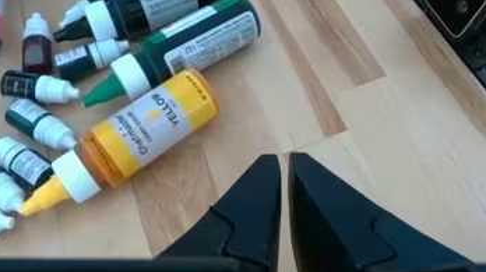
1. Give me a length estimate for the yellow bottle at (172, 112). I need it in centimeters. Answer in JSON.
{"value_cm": 12.1}
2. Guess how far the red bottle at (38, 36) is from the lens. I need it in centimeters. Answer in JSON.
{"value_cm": 30.1}
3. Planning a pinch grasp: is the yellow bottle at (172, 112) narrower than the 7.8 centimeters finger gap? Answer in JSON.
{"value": true}
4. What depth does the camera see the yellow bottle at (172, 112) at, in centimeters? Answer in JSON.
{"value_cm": 25.3}
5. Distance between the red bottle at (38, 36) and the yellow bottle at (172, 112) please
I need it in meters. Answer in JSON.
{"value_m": 0.119}
